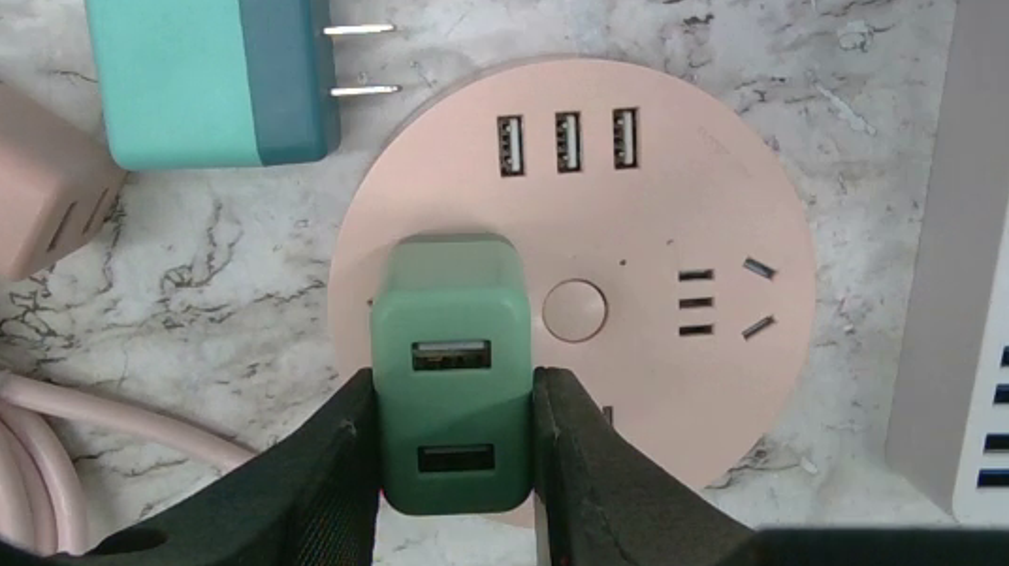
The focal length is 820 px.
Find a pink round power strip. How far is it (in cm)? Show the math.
Pixel: (578, 157)
Edge pixels: (366, 180), (809, 321)
Apparent span = √((809 − 366)² + (321 − 180)²) = 465 px
True span ≈ 10.2 cm
Distance from the camera = focal length × true span ÷ apparent span = 820 × 10.2 ÷ 465 = 18.0 cm
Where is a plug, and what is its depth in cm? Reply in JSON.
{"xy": [213, 34], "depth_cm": 16.1}
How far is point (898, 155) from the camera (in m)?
0.203
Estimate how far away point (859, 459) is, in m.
0.225
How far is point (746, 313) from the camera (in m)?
0.181
